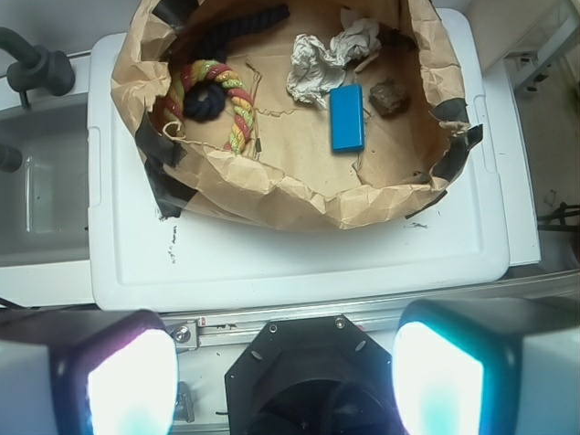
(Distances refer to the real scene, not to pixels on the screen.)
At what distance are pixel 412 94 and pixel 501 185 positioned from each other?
0.128 meters

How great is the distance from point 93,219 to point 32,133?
122 millimetres

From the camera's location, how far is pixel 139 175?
0.940 feet

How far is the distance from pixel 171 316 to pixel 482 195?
12.80 inches

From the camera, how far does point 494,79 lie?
12.20 inches

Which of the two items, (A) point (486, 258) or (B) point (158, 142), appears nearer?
(B) point (158, 142)

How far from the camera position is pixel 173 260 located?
0.280 m

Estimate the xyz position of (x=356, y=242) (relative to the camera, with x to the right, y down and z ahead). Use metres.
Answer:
(0.063, 0.024, 0.289)

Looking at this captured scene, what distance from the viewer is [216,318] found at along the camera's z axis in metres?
0.276

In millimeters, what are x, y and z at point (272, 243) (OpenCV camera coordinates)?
(-16, 25, 285)

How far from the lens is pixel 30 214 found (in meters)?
0.280

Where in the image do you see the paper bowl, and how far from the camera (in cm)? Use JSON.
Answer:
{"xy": [272, 194], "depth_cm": 18.9}

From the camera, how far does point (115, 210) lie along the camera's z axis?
0.282 meters

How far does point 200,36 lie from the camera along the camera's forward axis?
0.909 feet

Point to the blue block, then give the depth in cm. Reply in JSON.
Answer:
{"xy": [346, 118], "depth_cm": 28.5}

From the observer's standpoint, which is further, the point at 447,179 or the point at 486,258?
the point at 486,258

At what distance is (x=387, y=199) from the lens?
0.200 m

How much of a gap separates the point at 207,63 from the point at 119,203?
158 mm
